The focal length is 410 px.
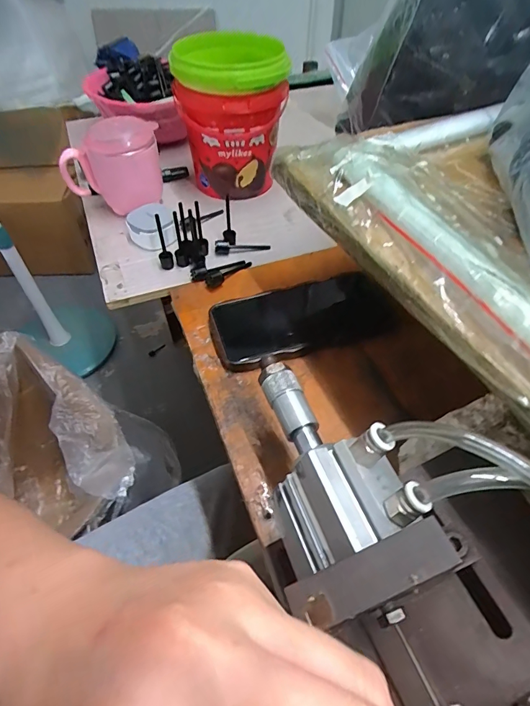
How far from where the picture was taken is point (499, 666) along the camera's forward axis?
7.48 inches

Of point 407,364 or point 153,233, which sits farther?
point 153,233

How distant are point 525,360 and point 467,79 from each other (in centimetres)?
31.1

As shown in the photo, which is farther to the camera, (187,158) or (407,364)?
(187,158)

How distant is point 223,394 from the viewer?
34.0 centimetres

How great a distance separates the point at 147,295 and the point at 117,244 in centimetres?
9.9

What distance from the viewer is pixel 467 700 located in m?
0.19

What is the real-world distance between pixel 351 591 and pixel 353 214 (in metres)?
0.22

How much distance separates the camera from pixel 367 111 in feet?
1.42

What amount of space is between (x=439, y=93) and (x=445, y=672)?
1.440 feet

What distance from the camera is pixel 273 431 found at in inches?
12.35

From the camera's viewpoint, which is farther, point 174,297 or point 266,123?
point 266,123

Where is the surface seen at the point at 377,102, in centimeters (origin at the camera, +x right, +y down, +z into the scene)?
(11.4, -25.6, 41.4)

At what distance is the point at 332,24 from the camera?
58.53 inches

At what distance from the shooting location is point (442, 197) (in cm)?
27.1

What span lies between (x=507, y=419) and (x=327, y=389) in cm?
13.5

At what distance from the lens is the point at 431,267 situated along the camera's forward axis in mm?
225

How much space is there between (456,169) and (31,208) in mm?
1394

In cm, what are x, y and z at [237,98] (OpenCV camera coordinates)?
(-3.0, -27.2, 43.3)

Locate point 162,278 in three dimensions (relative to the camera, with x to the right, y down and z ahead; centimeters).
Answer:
(-11.1, -8.0, 44.0)

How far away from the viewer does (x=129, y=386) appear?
1200 millimetres

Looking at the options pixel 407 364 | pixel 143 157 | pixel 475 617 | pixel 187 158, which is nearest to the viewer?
pixel 475 617

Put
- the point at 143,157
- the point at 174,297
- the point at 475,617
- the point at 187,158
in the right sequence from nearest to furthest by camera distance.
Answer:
1. the point at 475,617
2. the point at 174,297
3. the point at 143,157
4. the point at 187,158
